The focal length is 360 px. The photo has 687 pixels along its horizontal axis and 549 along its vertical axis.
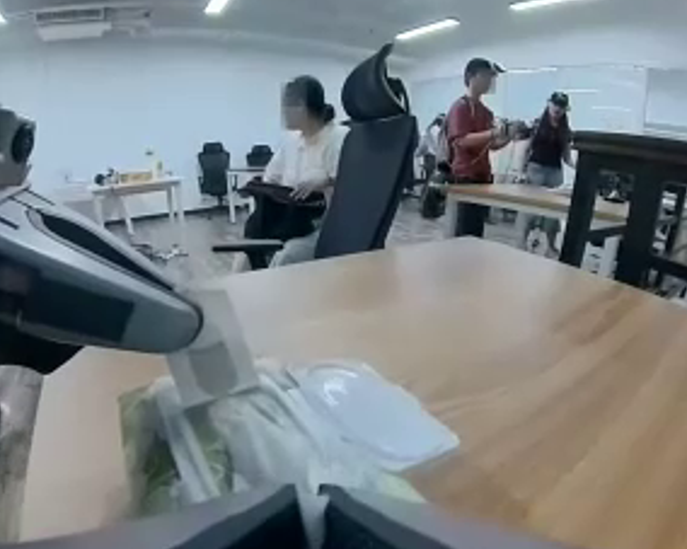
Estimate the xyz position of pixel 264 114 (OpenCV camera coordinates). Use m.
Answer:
(-1.199, -2.526, 5.460)

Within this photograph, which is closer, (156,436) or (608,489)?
(156,436)

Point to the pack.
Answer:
[279, 417]

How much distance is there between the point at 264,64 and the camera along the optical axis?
5232 millimetres

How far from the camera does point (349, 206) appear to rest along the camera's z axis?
0.998 meters

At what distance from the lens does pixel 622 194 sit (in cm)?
191.1

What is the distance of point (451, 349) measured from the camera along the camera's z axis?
0.345 m

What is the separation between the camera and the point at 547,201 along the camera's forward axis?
64.48 inches

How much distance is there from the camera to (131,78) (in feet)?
14.084

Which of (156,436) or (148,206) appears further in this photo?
(148,206)

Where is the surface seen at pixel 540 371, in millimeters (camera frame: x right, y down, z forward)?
(182, 85, 307)

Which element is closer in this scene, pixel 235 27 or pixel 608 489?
pixel 608 489

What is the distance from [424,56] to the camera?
5607 mm

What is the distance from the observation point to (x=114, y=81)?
164.77 inches

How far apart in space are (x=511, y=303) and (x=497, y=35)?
19.326ft

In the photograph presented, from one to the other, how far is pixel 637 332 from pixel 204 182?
212.44 inches

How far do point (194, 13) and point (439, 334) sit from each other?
5859 millimetres
